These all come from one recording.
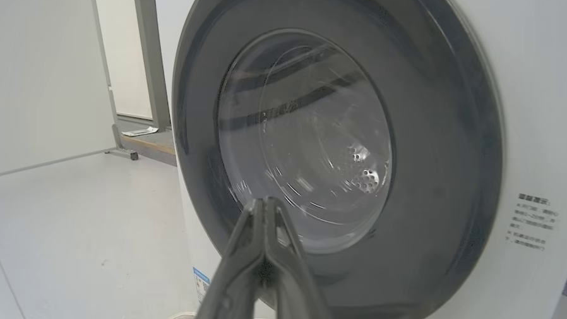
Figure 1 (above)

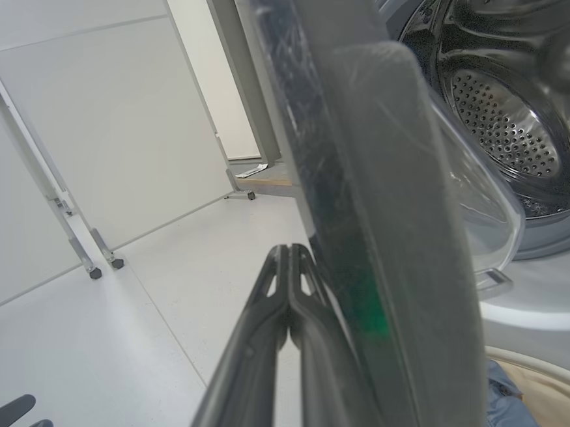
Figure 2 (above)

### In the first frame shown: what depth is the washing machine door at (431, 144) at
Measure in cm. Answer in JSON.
{"estimate_cm": 28.4}

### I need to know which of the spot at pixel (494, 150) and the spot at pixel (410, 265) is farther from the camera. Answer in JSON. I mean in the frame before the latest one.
{"estimate": "spot at pixel (410, 265)"}

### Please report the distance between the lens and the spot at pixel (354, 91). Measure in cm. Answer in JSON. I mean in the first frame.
{"estimate_cm": 34.8}

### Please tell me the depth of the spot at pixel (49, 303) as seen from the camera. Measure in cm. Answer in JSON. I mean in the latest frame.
{"estimate_cm": 161.9}

